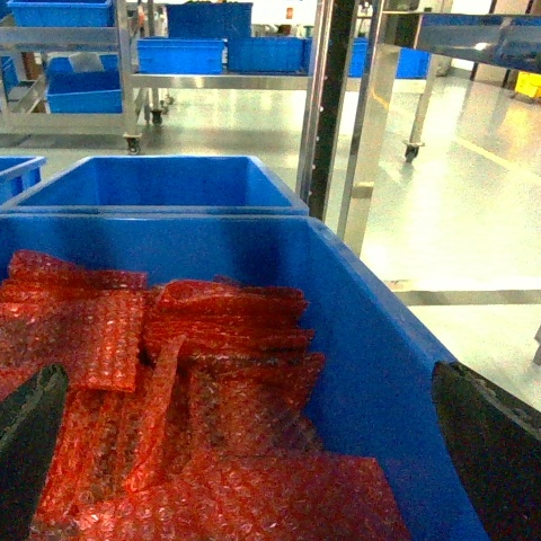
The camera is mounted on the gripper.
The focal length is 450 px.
Query: In the photo, does the red bubble wrap located at <148, 472> appear to the left of the hand? Write 1 for yes and 0 for no.
Result: 1
Query: How much does the wrist need to advance for the fingertips to be even with the red bubble wrap located at <148, 472>, in centimetres? Tell me briefly.
Result: Approximately 8.6 cm.
